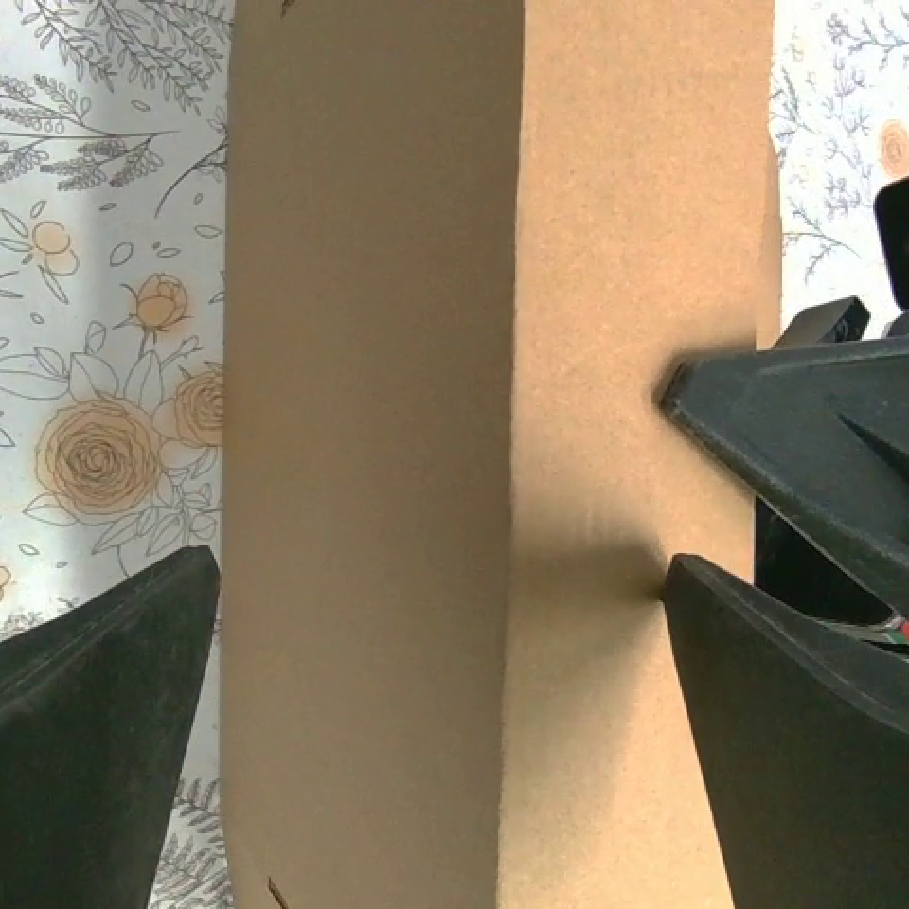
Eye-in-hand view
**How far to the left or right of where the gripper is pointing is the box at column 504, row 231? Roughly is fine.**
Around 0.01 meters right.

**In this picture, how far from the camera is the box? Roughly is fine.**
0.14 meters from the camera.

